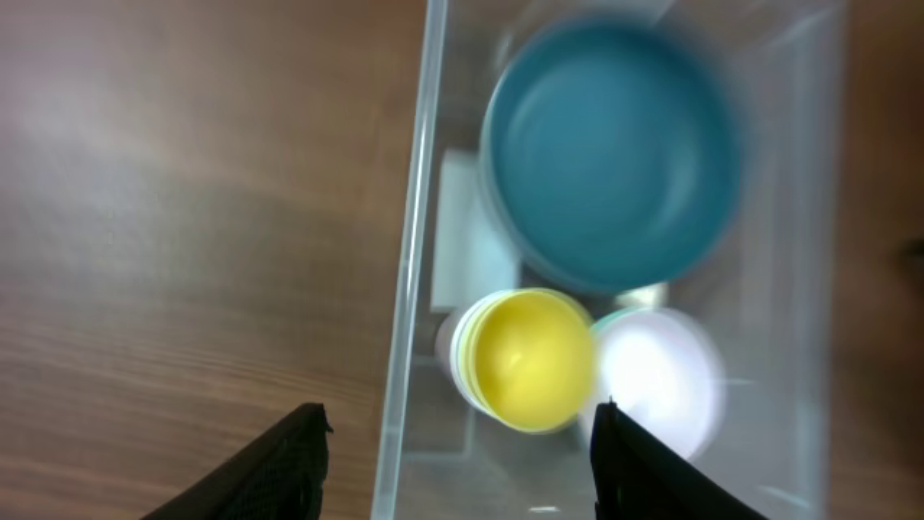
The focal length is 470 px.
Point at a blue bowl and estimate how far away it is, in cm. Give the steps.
Position in the image: (611, 146)
Opposite edges: (540, 37), (682, 270)
Apparent size = √((682 - 540)² + (270 - 37)²) = 273 px
Real size ≈ 19.4 cm
Distance = focal length × real size / apparent size = 470 × 19.4 / 273 = 33.4 cm
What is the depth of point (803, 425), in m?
0.451
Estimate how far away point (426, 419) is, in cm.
35.8
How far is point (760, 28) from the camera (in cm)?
47.2
